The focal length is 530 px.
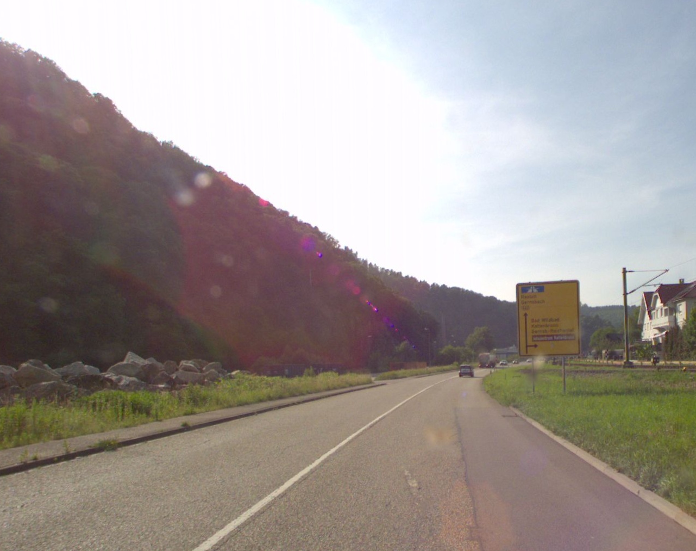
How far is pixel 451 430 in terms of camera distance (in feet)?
40.3

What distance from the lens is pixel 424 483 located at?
6598 millimetres

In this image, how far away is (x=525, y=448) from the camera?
30.4 ft

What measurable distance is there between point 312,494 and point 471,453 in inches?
152

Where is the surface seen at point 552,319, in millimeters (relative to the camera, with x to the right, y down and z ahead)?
(8326, 1691, 20341)

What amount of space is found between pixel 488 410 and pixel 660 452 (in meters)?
11.8

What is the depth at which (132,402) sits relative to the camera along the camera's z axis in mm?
16060

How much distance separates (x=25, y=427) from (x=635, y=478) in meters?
12.0

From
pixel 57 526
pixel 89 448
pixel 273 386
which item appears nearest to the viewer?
pixel 57 526

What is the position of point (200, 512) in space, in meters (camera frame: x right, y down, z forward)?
(-1.55, 2.51, 5.65)

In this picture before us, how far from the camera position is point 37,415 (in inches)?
481

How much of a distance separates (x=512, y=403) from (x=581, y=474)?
12.1 m

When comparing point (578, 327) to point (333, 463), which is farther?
point (578, 327)

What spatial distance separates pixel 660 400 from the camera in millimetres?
13302

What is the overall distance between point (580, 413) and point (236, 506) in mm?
9146

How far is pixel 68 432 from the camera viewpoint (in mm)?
11978

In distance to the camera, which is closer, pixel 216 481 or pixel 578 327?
pixel 216 481

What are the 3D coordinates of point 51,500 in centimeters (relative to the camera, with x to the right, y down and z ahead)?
(-340, 261, 642)

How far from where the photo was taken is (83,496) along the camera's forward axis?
6622mm

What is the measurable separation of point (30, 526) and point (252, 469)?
314 cm

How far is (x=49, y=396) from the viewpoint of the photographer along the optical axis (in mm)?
14632

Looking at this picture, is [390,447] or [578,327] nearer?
[390,447]

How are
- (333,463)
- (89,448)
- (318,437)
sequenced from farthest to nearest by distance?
(318,437)
(89,448)
(333,463)
